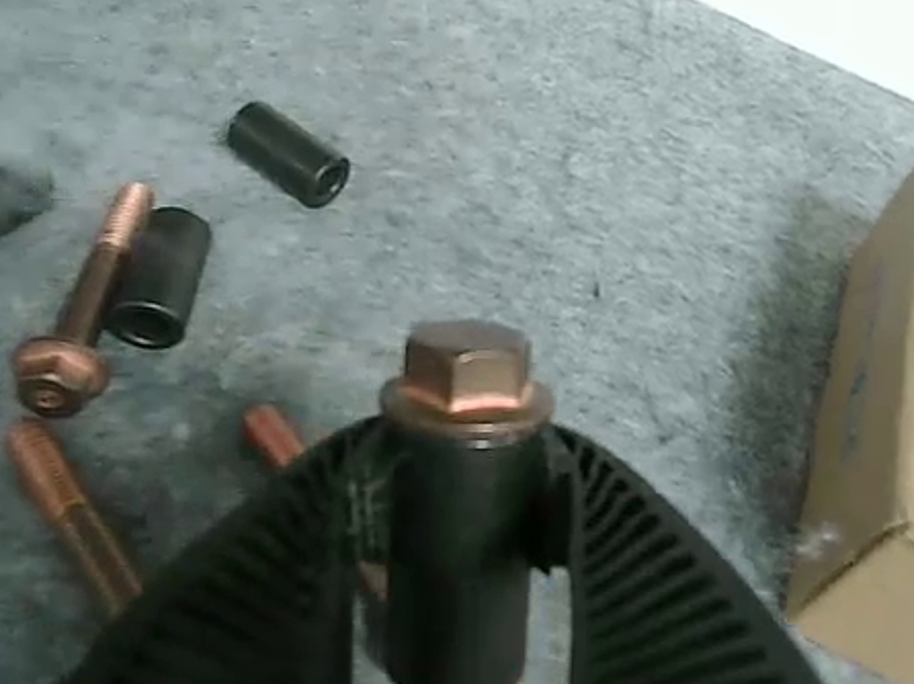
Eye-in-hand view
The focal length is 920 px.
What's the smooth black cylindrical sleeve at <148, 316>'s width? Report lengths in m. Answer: around 0.018 m
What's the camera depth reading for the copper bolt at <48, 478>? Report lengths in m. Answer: around 0.192 m
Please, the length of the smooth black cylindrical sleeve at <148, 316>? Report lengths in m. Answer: around 0.037 m
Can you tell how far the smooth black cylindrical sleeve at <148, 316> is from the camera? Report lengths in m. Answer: around 0.220 m
